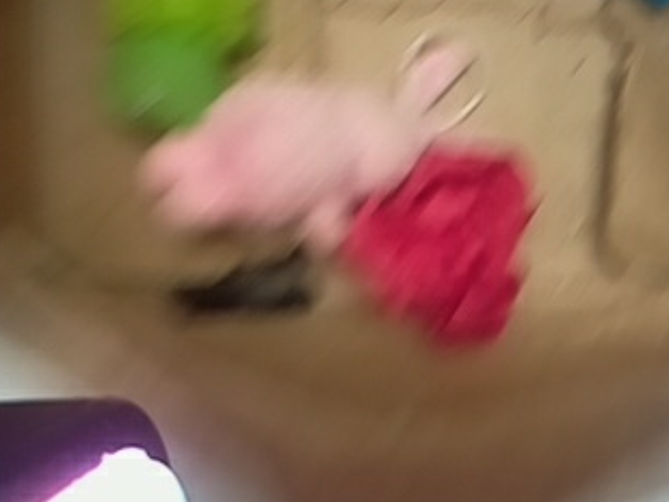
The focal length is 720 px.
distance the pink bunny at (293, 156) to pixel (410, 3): 7.1 cm
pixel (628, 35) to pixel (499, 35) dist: 4.8 cm
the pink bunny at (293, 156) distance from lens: 25.0 cm
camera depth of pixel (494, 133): 25.1 cm
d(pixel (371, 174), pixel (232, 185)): 4.8 cm
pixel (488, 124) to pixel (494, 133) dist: 0.4 cm
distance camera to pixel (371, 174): 24.9 cm
